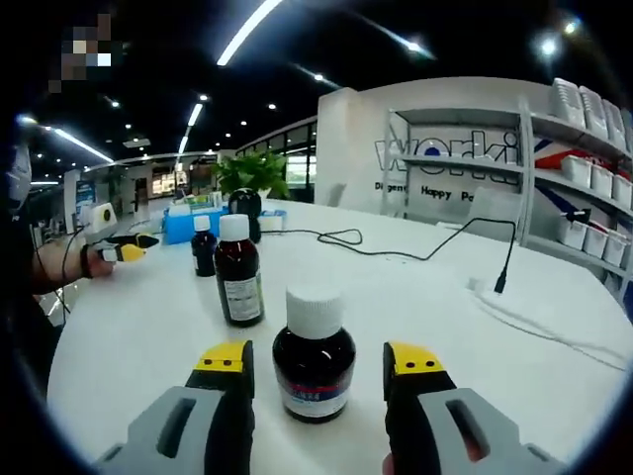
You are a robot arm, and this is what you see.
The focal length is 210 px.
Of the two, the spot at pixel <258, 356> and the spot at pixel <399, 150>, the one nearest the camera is the spot at pixel <258, 356>.
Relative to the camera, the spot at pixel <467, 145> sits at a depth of 1.79 m.
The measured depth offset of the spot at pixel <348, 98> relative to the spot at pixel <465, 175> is 0.65 m.
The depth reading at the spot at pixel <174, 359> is 0.13 m.
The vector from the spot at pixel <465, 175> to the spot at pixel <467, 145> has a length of 0.36 m.
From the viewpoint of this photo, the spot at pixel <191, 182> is 5.20 m away.
